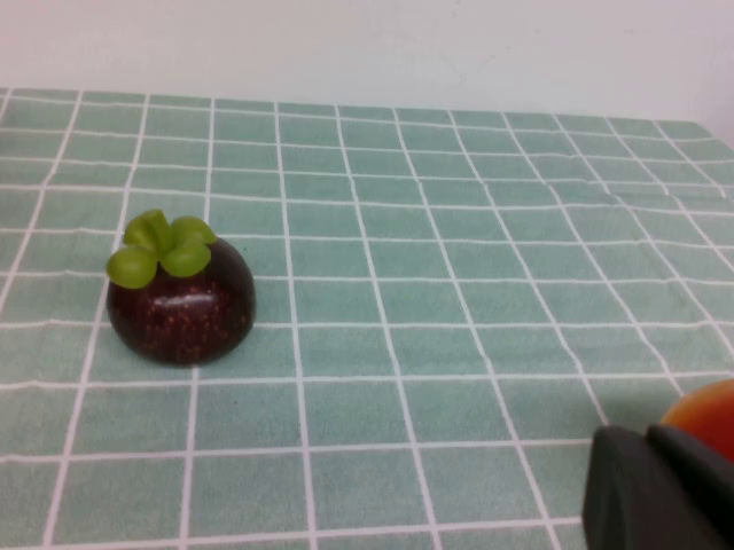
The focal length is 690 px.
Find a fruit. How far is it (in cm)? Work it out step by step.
Location: (181, 285)
Edges: (109, 287), (254, 287)
Apparent span = 254 - 109 = 145 px
Physical span ~ 6.5 cm
Distance = focal length * physical span / apparent span = 690 * 6.5 / 145 = 30.9 cm
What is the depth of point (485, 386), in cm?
35.5
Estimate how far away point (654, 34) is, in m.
0.591
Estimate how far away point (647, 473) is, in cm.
9.7
